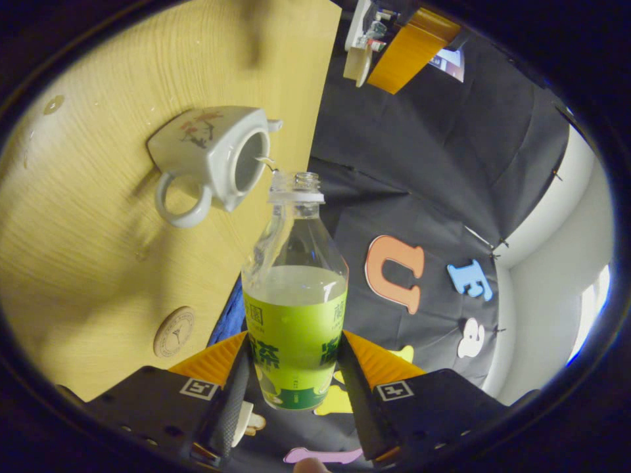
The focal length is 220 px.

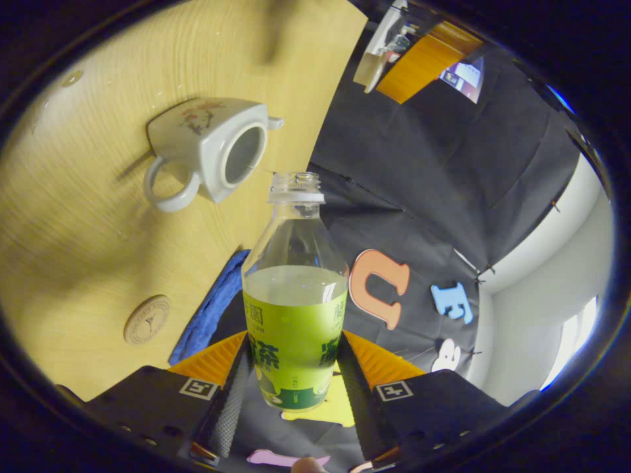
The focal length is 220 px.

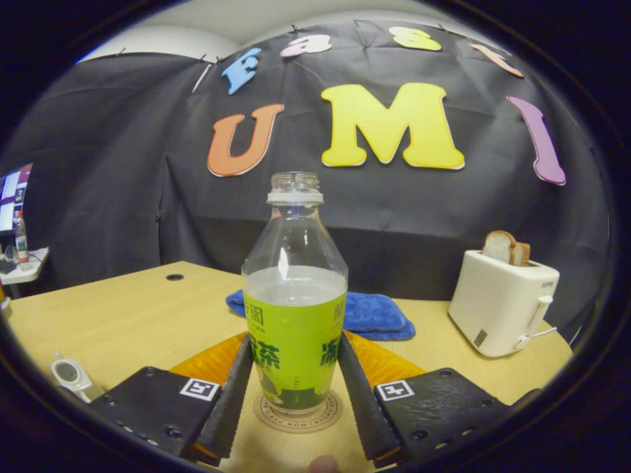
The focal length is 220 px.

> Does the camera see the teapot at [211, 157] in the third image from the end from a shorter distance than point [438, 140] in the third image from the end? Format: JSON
{"result": true}
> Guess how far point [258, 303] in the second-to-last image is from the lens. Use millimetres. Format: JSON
{"result_mm": 96}
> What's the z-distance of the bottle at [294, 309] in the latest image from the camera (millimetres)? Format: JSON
{"result_mm": 88}
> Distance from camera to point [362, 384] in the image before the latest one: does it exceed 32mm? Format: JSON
{"result": true}
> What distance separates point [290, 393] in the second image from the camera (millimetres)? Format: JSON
{"result_mm": 99}
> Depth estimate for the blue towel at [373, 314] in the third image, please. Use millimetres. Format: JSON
{"result_mm": 346}
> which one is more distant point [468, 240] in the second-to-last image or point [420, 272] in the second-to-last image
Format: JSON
{"result": "point [468, 240] in the second-to-last image"}
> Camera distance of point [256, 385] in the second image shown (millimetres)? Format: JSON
{"result_mm": 438}
